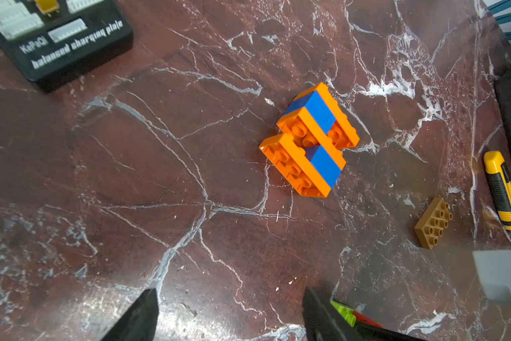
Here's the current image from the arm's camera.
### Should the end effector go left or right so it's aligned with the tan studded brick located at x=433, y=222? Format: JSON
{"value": "right"}

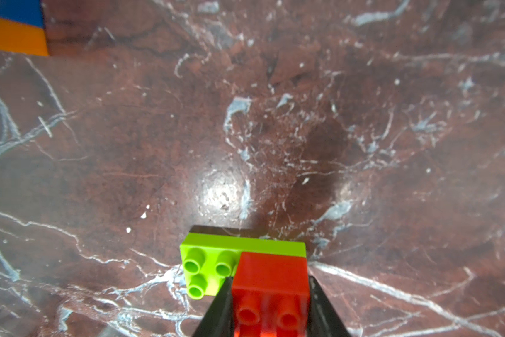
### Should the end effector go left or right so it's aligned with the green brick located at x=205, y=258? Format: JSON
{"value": "left"}

